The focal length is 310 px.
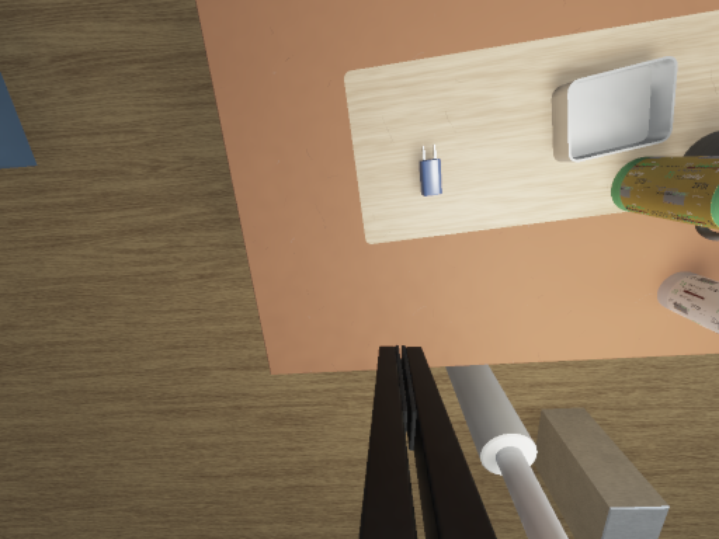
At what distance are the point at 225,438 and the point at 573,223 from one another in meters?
1.691

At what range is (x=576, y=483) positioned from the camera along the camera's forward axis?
1180 millimetres

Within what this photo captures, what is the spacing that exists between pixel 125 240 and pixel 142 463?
117.8 cm

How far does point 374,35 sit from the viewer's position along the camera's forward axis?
13.30 inches

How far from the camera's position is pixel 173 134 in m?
1.064

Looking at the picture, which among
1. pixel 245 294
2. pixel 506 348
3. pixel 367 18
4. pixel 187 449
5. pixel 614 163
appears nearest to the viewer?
pixel 367 18

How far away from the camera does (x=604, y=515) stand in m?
1.037

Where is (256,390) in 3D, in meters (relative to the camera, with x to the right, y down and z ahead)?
(-0.466, 0.549, 1.415)

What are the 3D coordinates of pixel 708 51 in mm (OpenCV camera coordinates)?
(374, -234, 335)

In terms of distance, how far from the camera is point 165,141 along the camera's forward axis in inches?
42.20

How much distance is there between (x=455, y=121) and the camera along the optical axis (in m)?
0.363

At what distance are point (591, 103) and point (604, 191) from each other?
0.105 meters

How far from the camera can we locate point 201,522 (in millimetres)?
1722

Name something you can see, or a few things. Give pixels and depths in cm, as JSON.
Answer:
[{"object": "tray", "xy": [614, 111], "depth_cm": 35.4}, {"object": "plug", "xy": [430, 176], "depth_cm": 36.3}]

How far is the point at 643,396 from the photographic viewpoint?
54.19 inches

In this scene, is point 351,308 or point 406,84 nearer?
point 406,84

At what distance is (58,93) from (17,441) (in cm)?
167.8

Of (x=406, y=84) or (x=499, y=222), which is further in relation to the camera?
(x=499, y=222)
